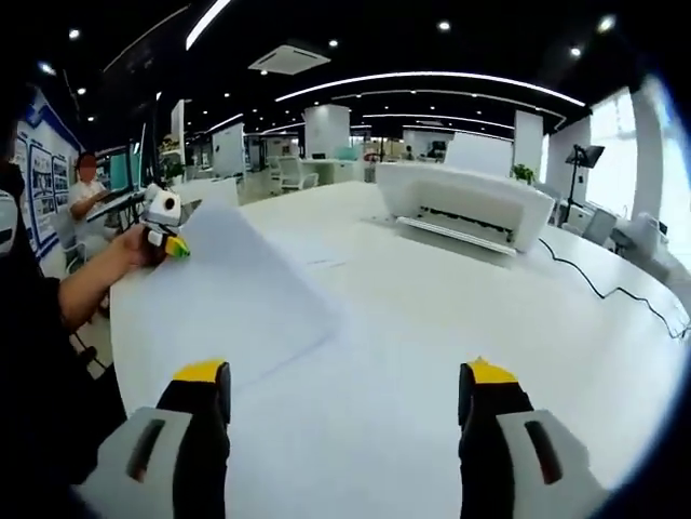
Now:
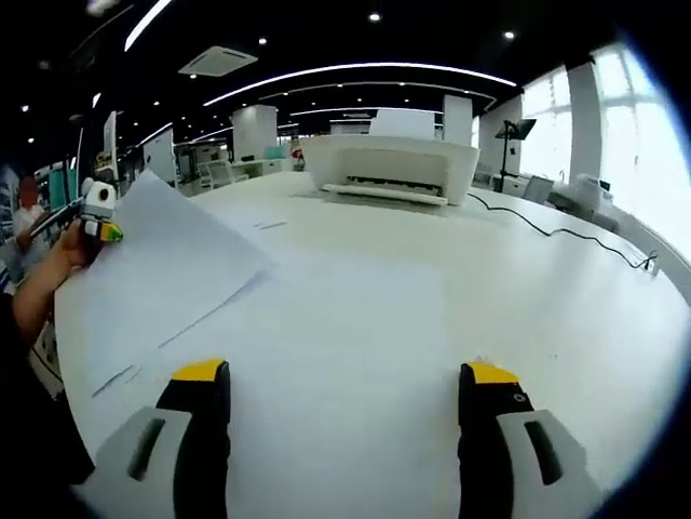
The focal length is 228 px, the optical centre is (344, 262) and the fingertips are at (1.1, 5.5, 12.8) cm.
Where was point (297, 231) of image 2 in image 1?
[361, 272]
